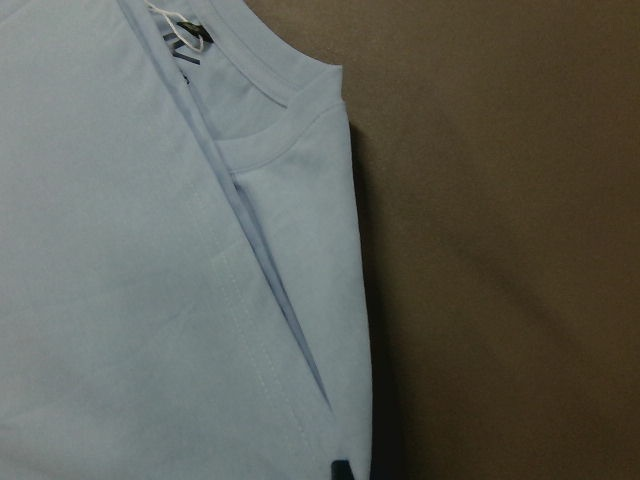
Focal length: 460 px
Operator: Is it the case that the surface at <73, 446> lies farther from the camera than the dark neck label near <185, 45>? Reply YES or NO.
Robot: NO.
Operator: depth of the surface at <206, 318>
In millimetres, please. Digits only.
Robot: 220
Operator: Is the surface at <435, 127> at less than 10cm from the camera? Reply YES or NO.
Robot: NO.
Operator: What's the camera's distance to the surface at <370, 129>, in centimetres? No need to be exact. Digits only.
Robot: 22
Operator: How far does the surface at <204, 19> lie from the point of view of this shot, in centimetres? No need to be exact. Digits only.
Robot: 25
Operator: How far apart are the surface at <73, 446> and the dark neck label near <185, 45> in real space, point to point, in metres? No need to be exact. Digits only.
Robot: 0.21
